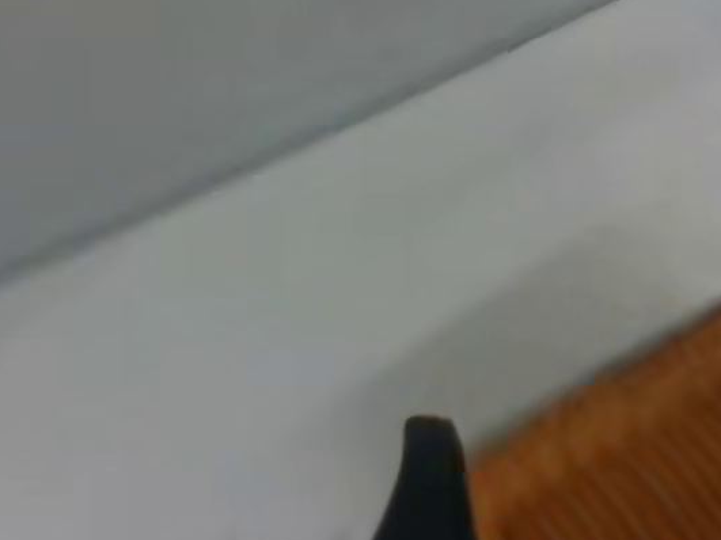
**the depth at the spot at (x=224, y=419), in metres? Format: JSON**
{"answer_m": 0.530}

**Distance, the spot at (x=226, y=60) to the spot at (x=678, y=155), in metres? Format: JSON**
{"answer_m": 0.339}

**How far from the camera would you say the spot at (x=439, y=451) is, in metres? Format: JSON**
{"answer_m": 0.112}

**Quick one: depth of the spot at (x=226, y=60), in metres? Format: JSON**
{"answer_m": 0.522}

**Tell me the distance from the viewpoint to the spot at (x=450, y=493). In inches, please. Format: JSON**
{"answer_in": 4.0}

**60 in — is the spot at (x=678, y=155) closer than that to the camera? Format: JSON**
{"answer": true}

